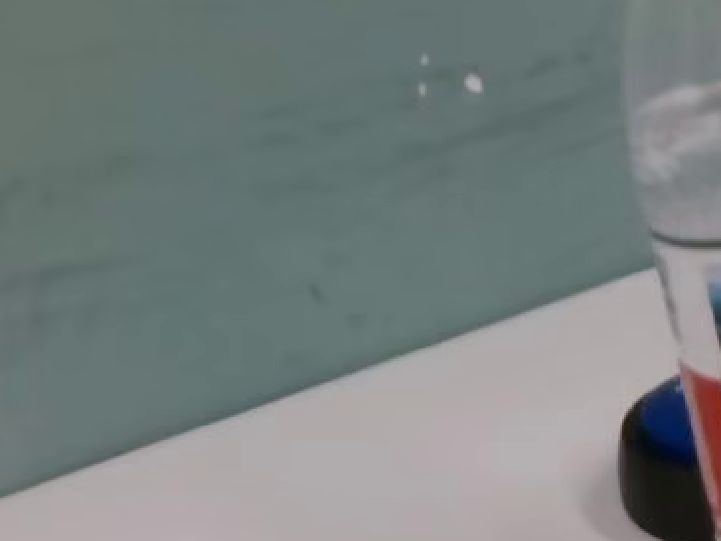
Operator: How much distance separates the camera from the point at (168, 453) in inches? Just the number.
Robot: 22.6
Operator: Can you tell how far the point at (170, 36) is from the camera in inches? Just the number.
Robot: 21.6
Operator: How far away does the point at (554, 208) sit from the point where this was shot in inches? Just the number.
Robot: 24.3
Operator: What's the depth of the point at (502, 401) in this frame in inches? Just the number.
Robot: 20.7
